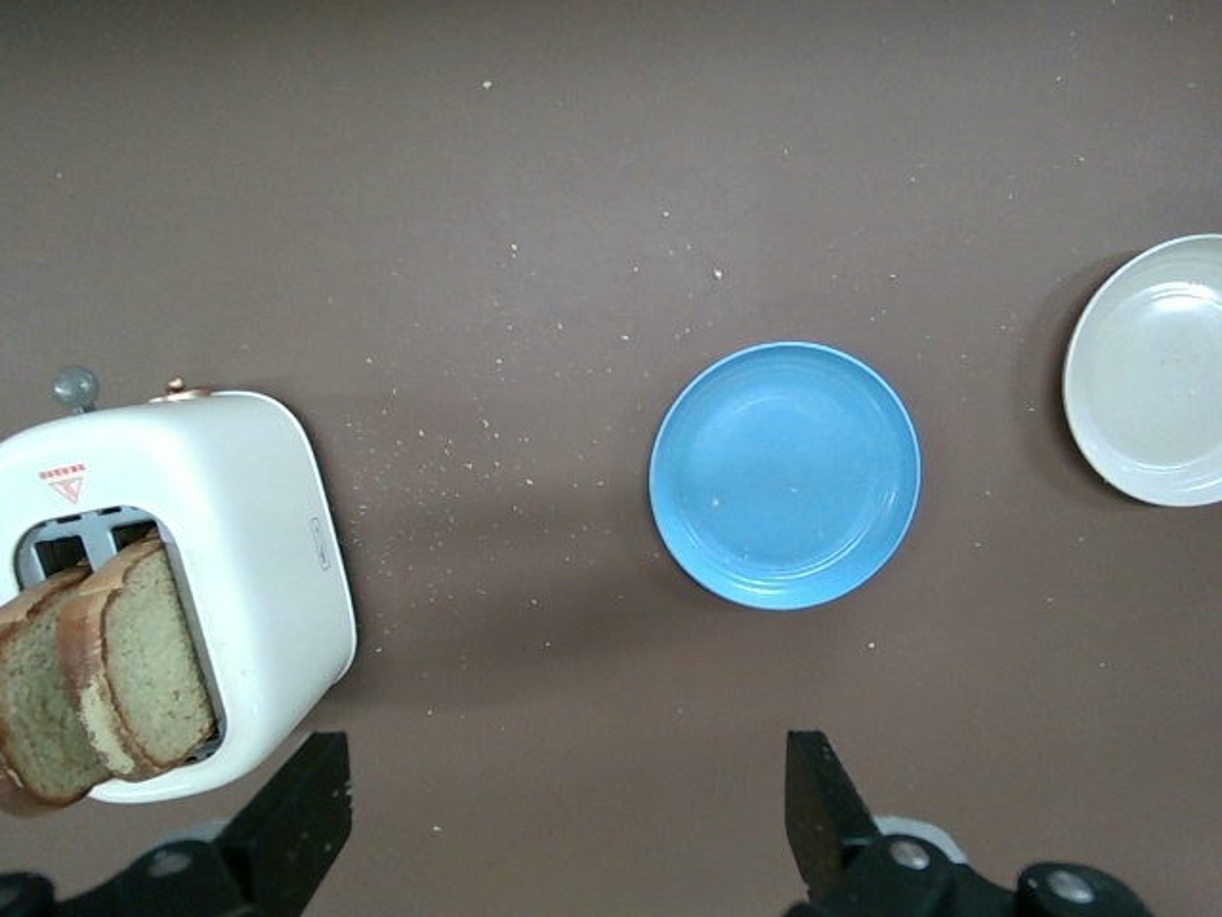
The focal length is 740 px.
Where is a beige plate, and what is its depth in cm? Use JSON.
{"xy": [1156, 373], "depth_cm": 54.7}
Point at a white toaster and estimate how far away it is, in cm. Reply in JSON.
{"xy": [258, 535], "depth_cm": 42.8}
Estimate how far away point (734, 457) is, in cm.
54.9
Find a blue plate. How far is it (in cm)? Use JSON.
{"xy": [785, 474], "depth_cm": 55.3}
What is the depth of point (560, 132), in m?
0.516
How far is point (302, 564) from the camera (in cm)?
47.2
